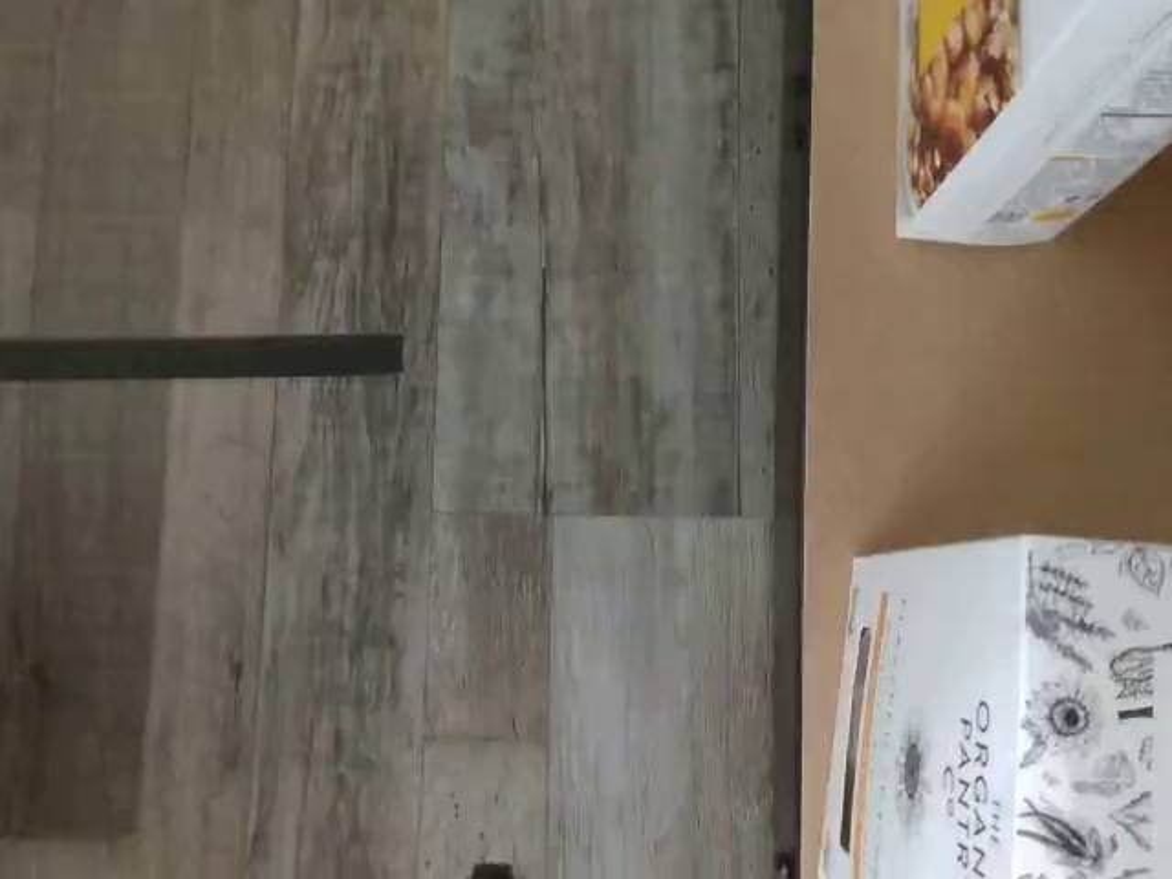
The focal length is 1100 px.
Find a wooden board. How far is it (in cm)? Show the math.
Position in the image: (661, 713)
Edge pixels: (552, 699), (770, 699)
Size in pixels = 770 - 552 = 218 px
Real size ≈ 9.3 cm
Depth = focal length · real size / size in pixels = 1100 · 9.3 / 218 = 46.9 cm
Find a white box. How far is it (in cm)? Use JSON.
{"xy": [1002, 731], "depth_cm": 22.7}
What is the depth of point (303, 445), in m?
0.487
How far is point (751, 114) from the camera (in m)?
0.502
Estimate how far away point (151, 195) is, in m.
0.504
